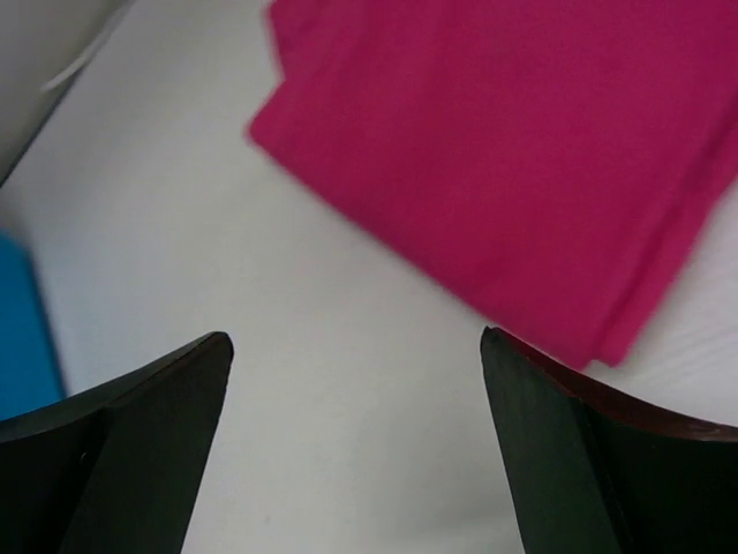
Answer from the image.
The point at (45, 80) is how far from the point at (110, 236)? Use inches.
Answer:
8.5
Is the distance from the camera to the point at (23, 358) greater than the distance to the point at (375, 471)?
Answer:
yes
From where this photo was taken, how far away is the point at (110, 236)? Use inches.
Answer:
16.6
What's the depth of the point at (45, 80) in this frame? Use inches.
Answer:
19.2
